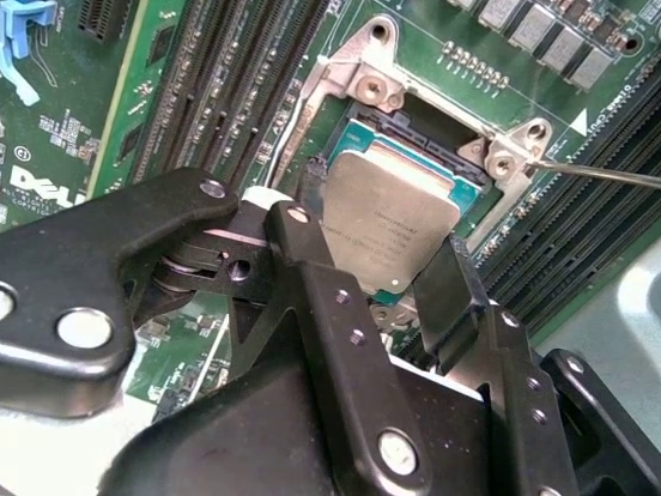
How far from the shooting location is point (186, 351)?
0.668ft

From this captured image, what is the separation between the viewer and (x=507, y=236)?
16.3 centimetres

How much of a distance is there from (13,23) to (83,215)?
0.075m

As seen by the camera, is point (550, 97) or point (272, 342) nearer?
point (272, 342)

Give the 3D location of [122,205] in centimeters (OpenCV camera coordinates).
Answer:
(-3.8, -0.8, 8.7)

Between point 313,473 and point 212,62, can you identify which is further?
point 212,62

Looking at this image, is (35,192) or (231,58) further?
(35,192)

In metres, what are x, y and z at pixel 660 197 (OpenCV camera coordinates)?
(0.108, -0.017, 0.152)

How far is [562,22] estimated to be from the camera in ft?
0.400

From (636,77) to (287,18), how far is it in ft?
0.328

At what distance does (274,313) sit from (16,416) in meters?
0.047

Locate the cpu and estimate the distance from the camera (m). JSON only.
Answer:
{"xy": [390, 215], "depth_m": 0.145}

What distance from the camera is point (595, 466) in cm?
10.0

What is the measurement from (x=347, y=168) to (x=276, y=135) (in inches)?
1.02

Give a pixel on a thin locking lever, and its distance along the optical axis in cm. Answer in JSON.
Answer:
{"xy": [631, 176], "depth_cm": 10.9}

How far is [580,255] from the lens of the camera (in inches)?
6.47

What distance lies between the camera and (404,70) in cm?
13.5

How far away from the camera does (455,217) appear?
5.71 inches

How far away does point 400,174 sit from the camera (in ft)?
0.454
